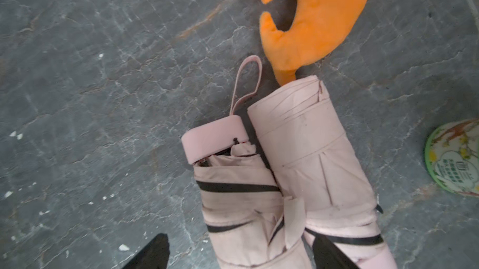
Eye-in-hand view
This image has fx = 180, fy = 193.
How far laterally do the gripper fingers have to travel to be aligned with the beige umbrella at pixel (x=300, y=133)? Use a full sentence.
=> The horizontal offset in the image from the tool tip to the beige umbrella at pixel (x=300, y=133) is 36 mm right.
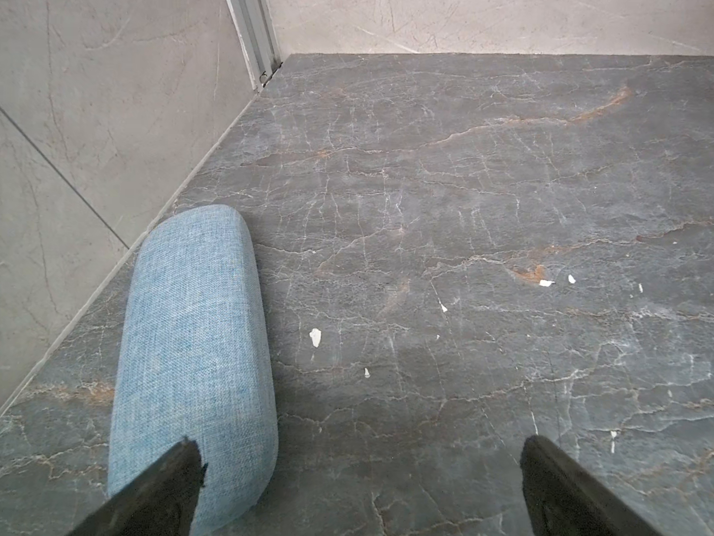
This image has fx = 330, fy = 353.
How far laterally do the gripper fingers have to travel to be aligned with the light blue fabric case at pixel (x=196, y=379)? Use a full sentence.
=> The horizontal offset in the image from the tool tip to the light blue fabric case at pixel (x=196, y=379) is 68 mm left.
